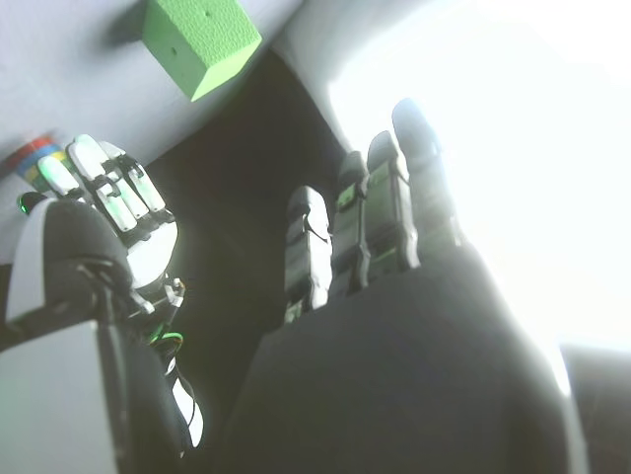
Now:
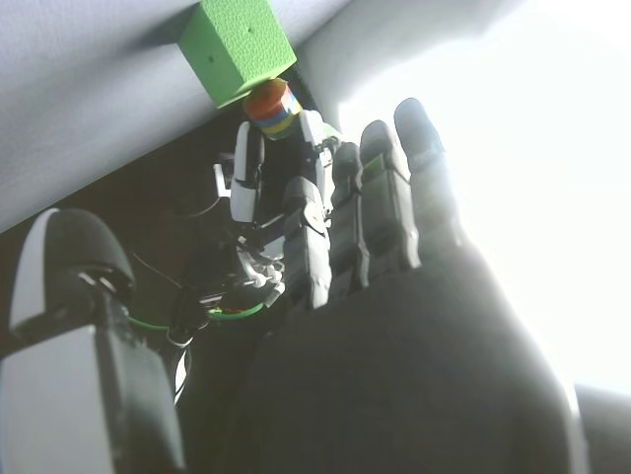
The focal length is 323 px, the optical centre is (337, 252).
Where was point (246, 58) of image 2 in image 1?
[207, 43]
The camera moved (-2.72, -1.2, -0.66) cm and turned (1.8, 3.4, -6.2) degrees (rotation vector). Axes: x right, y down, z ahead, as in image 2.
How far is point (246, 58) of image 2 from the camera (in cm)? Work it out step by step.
Same point in image 1: (207, 43)
Lens distortion: small
Corrected for the turn = (207, 43) rotated by (-1.8, -3.4, 6.2) degrees = (210, 39)
Shift in x = 210 - 246 = -36 px
Pixels from centre = 210 - 337 = -127 px
Depth = (focal length * move right - pixels from centre * move ahead) / shift = (323 * (-2.72) - (-127) * (-0.66)) / (-36) = (-878.56 - 83.82) / (-36) = -962.38 / (-36) = 26.7 cm
